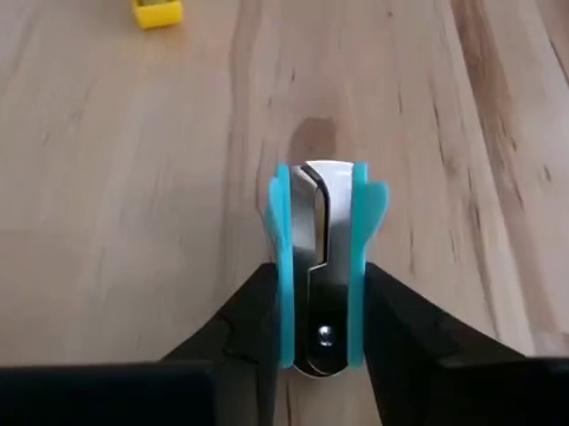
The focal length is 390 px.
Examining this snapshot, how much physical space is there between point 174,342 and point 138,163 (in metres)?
0.051

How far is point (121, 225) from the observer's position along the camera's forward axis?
3.99 inches

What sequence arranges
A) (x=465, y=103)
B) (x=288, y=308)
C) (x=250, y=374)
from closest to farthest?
(x=250, y=374), (x=288, y=308), (x=465, y=103)

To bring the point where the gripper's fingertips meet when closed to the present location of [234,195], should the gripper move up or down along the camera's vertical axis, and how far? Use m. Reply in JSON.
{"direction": "up", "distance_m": 0.024}

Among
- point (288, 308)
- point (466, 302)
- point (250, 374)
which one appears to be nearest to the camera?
point (250, 374)

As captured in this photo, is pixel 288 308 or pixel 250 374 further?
pixel 288 308

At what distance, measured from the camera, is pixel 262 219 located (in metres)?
0.107

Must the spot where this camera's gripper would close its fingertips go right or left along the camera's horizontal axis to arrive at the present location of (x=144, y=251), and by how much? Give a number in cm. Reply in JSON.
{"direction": "left", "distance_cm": 4.7}

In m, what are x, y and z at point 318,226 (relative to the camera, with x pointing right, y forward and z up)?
(0.008, 0.090, -0.003)

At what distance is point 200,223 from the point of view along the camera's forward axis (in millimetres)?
104

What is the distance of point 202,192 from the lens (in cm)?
10.8

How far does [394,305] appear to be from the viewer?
0.077 m

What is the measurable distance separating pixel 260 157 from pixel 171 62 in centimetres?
4.5

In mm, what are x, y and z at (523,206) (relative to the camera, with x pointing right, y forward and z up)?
(76, 121, 2)

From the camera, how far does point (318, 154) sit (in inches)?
4.66

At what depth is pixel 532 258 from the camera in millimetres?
114

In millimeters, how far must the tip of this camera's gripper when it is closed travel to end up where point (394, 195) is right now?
33

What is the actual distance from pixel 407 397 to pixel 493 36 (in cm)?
14.7

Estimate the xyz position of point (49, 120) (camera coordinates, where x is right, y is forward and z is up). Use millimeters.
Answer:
(-69, 111, 27)

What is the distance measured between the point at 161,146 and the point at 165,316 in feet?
0.161

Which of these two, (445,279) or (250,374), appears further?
(445,279)

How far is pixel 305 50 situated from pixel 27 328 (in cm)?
11.8

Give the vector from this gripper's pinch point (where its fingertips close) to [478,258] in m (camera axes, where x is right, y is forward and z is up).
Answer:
(0.046, 0.002, 0.005)

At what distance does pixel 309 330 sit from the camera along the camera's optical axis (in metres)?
0.089

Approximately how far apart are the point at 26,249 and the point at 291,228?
0.067 meters

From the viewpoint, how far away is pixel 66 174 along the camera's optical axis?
0.344 ft

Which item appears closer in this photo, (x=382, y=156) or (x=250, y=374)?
(x=250, y=374)
